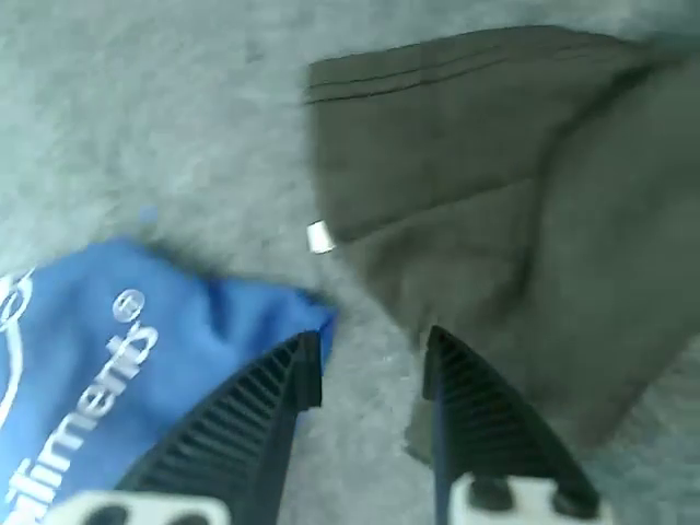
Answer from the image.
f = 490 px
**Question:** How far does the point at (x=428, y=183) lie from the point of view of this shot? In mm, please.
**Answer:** The camera depth at the point at (x=428, y=183) is 237 millimeters.

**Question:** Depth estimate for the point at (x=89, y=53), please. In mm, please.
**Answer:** The point at (x=89, y=53) has a depth from the camera of 272 millimeters.

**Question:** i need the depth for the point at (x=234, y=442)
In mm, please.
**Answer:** The camera is separated from the point at (x=234, y=442) by 91 millimeters.

